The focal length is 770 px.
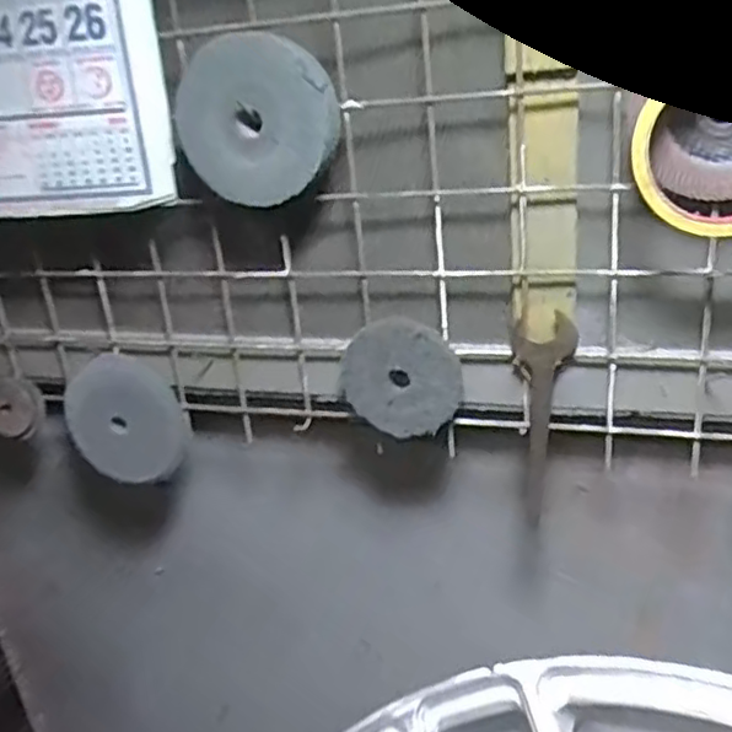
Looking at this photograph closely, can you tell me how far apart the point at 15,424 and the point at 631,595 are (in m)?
0.519

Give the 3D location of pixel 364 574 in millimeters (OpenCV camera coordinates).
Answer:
(-2, 184, 684)

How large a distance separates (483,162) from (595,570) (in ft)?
1.081

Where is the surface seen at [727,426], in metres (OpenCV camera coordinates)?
(0.224, 0.038, 0.481)

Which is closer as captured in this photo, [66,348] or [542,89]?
[542,89]

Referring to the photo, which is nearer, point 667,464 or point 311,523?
point 667,464

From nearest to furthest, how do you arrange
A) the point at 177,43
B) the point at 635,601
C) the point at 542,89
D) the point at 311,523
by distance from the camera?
the point at 542,89 < the point at 177,43 < the point at 635,601 < the point at 311,523

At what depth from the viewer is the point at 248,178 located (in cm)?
48.3

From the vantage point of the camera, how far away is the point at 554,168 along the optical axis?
18.12 inches

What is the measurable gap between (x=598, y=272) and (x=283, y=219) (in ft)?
0.677

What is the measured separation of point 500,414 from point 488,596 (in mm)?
196

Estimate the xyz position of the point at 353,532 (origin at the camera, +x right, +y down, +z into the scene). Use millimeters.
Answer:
(-11, 144, 672)

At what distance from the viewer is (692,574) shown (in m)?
0.585

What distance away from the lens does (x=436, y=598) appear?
0.666m

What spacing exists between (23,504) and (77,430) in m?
0.164

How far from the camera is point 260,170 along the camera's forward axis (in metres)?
0.478

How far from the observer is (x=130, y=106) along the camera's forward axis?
19.45 inches

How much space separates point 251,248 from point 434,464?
0.229 metres

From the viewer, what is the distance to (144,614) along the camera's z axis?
784 mm

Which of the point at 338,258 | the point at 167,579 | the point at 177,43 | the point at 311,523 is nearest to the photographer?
the point at 177,43

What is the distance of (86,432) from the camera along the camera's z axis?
632 millimetres

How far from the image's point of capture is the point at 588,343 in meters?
0.498

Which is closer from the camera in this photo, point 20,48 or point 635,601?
point 20,48
